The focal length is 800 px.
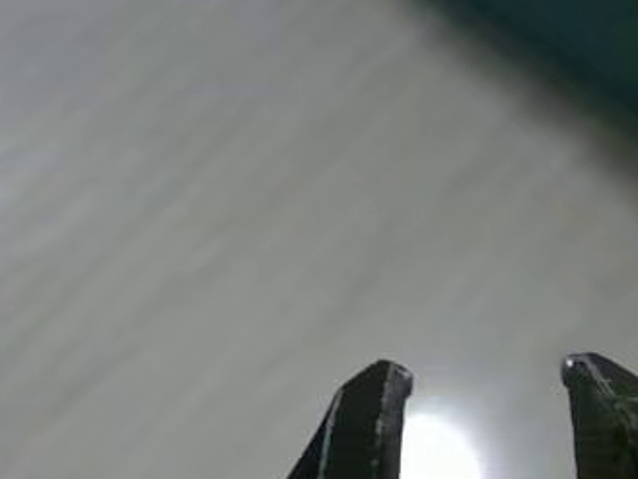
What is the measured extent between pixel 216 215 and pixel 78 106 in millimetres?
200

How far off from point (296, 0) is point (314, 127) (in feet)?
0.52

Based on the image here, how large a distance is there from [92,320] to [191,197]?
15.5 centimetres

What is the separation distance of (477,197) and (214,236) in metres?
0.27

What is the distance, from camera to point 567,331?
73.7cm

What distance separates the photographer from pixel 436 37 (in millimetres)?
870

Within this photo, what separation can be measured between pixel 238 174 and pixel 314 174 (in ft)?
0.25

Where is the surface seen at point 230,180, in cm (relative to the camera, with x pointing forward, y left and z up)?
(84.1, 8.7, 5.8)

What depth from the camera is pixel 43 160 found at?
0.89 m

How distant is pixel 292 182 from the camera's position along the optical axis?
82.8 cm

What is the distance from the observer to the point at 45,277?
0.84m

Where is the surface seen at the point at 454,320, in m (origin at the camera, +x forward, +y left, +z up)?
(0.753, -0.129, -0.078)

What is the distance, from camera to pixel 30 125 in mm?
901

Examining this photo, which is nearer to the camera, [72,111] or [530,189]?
[530,189]

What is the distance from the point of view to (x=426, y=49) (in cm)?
86.6

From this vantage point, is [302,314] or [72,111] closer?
[302,314]

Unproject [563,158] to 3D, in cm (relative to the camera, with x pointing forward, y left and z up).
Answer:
(80.1, -24.9, 8.2)

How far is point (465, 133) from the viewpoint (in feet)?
2.70

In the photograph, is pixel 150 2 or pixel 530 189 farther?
pixel 150 2

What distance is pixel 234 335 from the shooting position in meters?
0.79

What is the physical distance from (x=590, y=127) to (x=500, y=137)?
9.4cm
